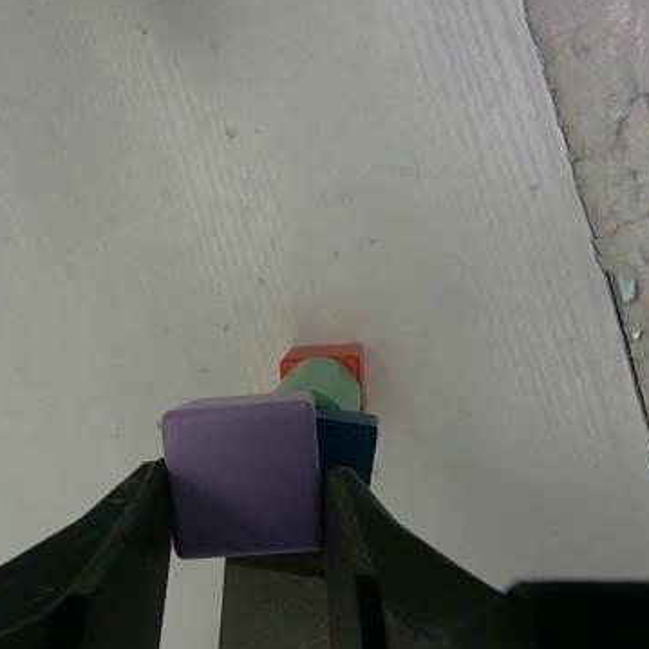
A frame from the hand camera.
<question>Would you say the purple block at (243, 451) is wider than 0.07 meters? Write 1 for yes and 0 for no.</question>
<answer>0</answer>
